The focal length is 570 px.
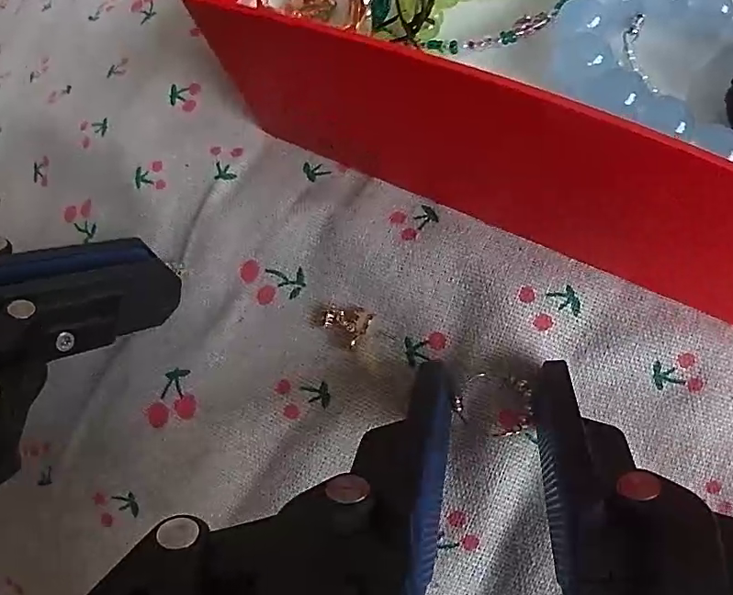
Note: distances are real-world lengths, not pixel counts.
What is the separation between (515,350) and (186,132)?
118mm

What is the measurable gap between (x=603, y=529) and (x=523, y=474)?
0.050 metres

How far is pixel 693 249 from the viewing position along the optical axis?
3.63 inches

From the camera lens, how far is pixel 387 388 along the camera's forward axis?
0.131 metres

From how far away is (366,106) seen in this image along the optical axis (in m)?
0.115

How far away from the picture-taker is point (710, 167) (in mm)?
70

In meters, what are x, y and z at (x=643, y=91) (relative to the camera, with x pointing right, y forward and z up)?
(0.051, 0.091, 0.039)

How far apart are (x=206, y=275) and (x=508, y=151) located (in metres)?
0.090

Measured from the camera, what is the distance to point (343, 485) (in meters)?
0.083

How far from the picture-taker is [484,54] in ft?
0.362

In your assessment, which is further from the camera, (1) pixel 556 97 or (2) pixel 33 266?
(2) pixel 33 266

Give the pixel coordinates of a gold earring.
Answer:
(343,323)

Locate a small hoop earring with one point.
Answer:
(513,398)

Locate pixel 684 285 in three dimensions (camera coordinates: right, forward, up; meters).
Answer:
(0.067, 0.106, 0.002)

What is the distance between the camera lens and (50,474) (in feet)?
0.465

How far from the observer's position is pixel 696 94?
9.5 centimetres

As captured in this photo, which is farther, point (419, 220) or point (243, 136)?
point (243, 136)

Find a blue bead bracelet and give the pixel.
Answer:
(631,29)

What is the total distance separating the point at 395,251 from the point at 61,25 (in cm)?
20.0

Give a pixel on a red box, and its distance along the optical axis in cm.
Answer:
(604,204), 9.7 cm

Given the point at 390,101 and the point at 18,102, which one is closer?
the point at 390,101
